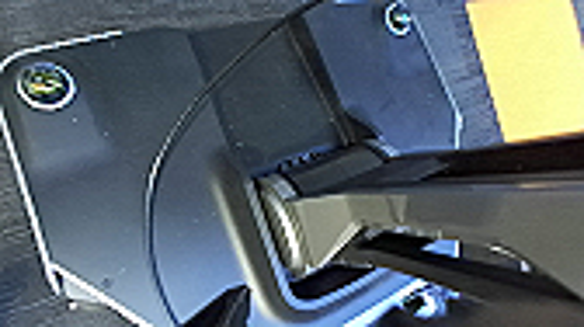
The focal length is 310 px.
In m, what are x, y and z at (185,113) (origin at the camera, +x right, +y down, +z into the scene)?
(-0.134, -0.077, 0.408)

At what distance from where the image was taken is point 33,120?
34.7cm

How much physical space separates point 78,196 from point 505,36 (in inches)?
54.87

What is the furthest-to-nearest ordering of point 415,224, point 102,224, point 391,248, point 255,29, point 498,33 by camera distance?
1. point 498,33
2. point 255,29
3. point 102,224
4. point 391,248
5. point 415,224

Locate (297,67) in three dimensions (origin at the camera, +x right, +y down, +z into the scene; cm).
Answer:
(1.6, -17.4, 51.9)

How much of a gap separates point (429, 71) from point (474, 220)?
0.489 metres

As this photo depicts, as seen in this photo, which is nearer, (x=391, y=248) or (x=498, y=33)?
(x=391, y=248)

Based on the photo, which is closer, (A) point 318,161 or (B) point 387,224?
(B) point 387,224

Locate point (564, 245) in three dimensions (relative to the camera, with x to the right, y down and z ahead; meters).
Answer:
(0.113, 0.030, 0.126)

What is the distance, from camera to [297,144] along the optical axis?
1.586 feet

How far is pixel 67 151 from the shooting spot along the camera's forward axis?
354mm

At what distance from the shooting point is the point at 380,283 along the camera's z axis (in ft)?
1.418

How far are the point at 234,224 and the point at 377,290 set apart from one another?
21.7 cm

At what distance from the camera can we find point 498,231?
0.151 metres

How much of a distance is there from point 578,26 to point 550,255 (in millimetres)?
1717

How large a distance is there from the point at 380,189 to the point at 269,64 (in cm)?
35.0

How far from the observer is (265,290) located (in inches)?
15.02

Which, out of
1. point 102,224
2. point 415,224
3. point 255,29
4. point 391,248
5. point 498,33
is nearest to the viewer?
point 415,224

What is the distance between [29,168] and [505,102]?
130.4 centimetres

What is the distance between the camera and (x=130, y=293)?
1.141 feet

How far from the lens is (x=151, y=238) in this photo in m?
0.366

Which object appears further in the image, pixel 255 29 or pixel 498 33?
pixel 498 33

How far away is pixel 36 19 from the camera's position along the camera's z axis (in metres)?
0.581
